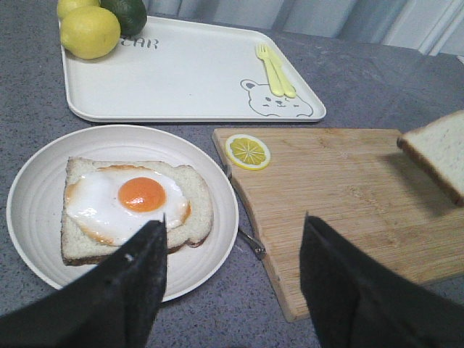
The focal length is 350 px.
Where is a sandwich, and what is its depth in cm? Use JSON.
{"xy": [131, 206], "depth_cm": 31.5}
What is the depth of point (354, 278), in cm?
8.0
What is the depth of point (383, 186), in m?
0.464
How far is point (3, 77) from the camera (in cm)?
41.9
